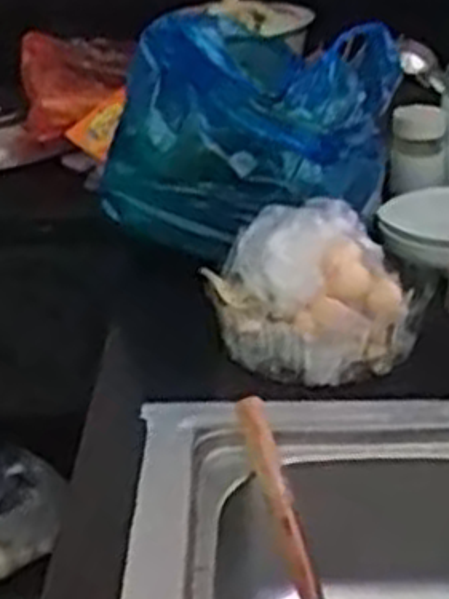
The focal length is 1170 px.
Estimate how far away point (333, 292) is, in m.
1.115
